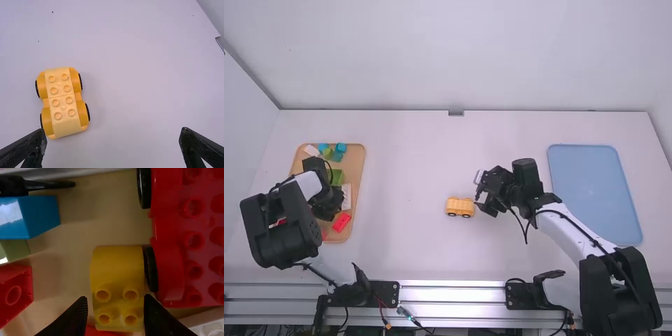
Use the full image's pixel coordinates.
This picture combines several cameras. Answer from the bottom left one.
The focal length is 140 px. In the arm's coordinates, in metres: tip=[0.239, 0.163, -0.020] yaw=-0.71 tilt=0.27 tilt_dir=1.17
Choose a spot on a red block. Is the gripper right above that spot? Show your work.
Red block: at (13, 294)
Going straight down, the gripper lands at: (115, 302)
Gap right in the picture ≈ -0.073 m
Gap up in the picture ≈ 0.004 m
Picture right, in the arm's axes = (cos(yaw), sin(yaw)) = (cos(-0.71), sin(-0.71)) = (0.758, -0.652)
Picture up, in the arm's axes = (-sin(yaw), cos(yaw)) = (0.652, 0.758)
Move = gap right · picture right + gap up · picture up = -0.073 · (0.758, -0.652) + 0.004 · (0.652, 0.758) = (-0.053, 0.051) m
Goal = tip + move = (0.239, 0.163) + (-0.053, 0.051) = (0.186, 0.214) m
Length of the move = √((-0.053)² + 0.051²) = 0.074 m
Lined up (within 0.02 m)? 0.074 ≥ 0.02, so no
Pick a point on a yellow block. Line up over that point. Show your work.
Yellow block: at (117, 273)
Going straight down, the gripper lands at: (115, 302)
Gap right in the picture ≈ 0.002 m
Gap up in the picture ≈ 0.027 m
Picture right, in the arm's axes = (cos(yaw), sin(yaw)) = (cos(-0.71), sin(-0.71)) = (0.758, -0.652)
Picture up, in the arm's axes = (-sin(yaw), cos(yaw)) = (0.652, 0.758)
Move = gap right · picture right + gap up · picture up = 0.002 · (0.758, -0.652) + 0.027 · (0.652, 0.758) = (0.019, 0.019) m
Goal = tip + move = (0.239, 0.163) + (0.019, 0.019) = (0.258, 0.182) m
Length of the move = √(0.019² + 0.019²) = 0.027 m
Already lined up (within 0.02 m)? 0.027 ≥ 0.02, so no
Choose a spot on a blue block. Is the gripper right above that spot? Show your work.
Blue block: at (39, 215)
Going straight down, the gripper lands at: (115, 302)
Gap right in the picture ≈ -0.040 m
Gap up in the picture ≈ 0.059 m
Picture right, in the arm's axes = (cos(yaw), sin(yaw)) = (cos(-0.71), sin(-0.71)) = (0.758, -0.652)
Picture up, in the arm's axes = (-sin(yaw), cos(yaw)) = (0.652, 0.758)
Move = gap right · picture right + gap up · picture up = -0.040 · (0.758, -0.652) + 0.059 · (0.652, 0.758) = (0.008, 0.071) m
Goal = tip + move = (0.239, 0.163) + (0.008, 0.071) = (0.247, 0.234) m
Length of the move = √(0.008² + 0.071²) = 0.071 m
Lined up (within 0.02 m)? 0.071 ≥ 0.02, so no
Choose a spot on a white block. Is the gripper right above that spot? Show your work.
White block: at (210, 327)
Going straight down, the gripper lands at: (115, 302)
Gap right in the picture ≈ 0.063 m
Gap up in the picture ≈ -0.013 m
Picture right, in the arm's axes = (cos(yaw), sin(yaw)) = (cos(-0.71), sin(-0.71)) = (0.758, -0.652)
Picture up, in the arm's axes = (-sin(yaw), cos(yaw)) = (0.652, 0.758)
Move = gap right · picture right + gap up · picture up = 0.063 · (0.758, -0.652) + (-0.013) · (0.652, 0.758) = (0.039, -0.051) m
Goal = tip + move = (0.239, 0.163) + (0.039, -0.051) = (0.278, 0.112) m
Length of the move = √(0.039² + (-0.051)²) = 0.064 m
Lined up (within 0.02 m)? 0.064 ≥ 0.02, so no
